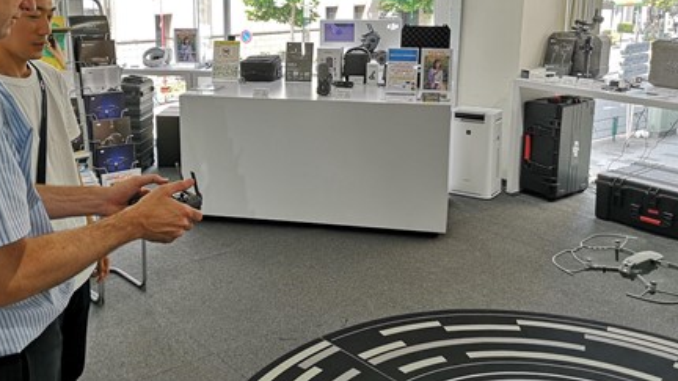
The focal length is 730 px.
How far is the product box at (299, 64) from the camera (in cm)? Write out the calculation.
Opposite edges: (299, 41), (299, 82)
True span ≈ 28.6 cm
Apparent span = 82 − 41 = 41 px
Distance = focal length × true span ÷ apparent span = 730 × 28.6 ÷ 41 = 509.2 cm
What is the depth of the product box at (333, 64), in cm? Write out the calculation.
Opposite edges: (334, 47), (334, 81)
True span ≈ 23.9 cm
Apparent span = 81 − 47 = 34 px
Distance = focal length × true span ÷ apparent span = 730 × 23.9 ÷ 34 = 513.1 cm
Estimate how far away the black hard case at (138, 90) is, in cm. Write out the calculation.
Opposite edges: (121, 87), (154, 87)
True span ≈ 28.9 cm
Apparent span = 154 − 121 = 33 px
Distance = focal length × true span ÷ apparent span = 730 × 28.9 ÷ 33 = 639.3 cm
